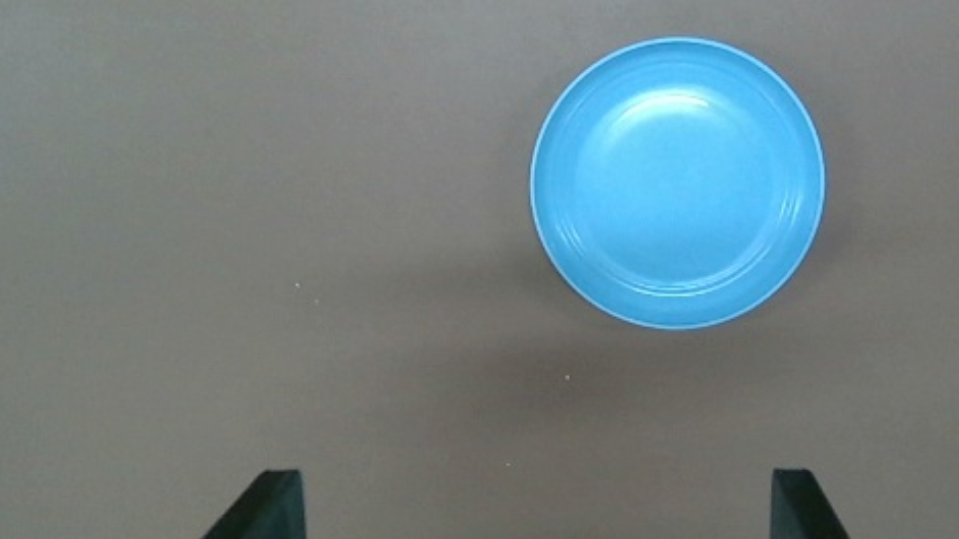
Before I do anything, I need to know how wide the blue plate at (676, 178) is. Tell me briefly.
I'd say 7.7 in.
